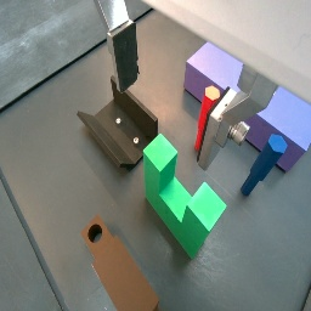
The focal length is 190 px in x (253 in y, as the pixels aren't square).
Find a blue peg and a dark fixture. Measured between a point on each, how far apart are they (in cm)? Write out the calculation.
Blue peg: at (261, 164), depth ≈ 25.0 cm
Dark fixture: at (118, 128), depth ≈ 36.4 cm
Gap in the image plane ≈ 21.5 cm
Depth gap = 36.4 − 25.0 = 11.4 cm
Straight-line distance = √(gap in the image plane² + depth gap²) = √(21.5² + 11.4²) = 24.3 cm
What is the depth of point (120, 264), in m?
0.174
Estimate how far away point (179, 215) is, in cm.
24.0
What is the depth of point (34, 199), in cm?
30.9
